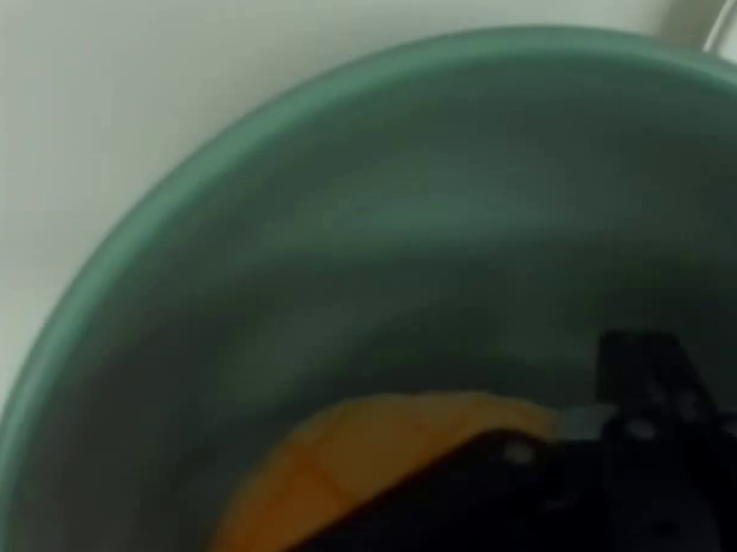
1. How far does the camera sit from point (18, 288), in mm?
About 206 mm
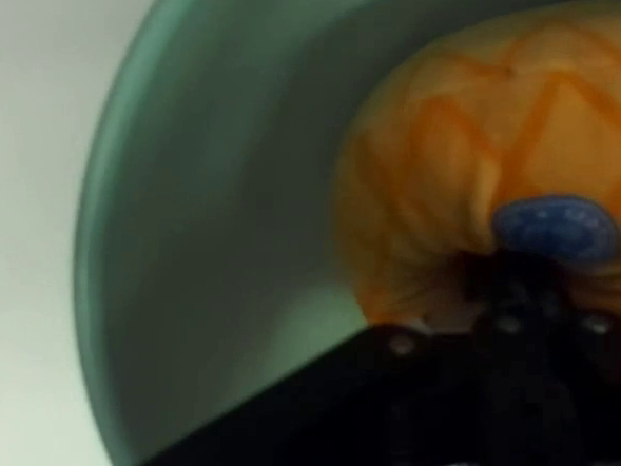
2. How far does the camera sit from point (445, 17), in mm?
About 180 mm
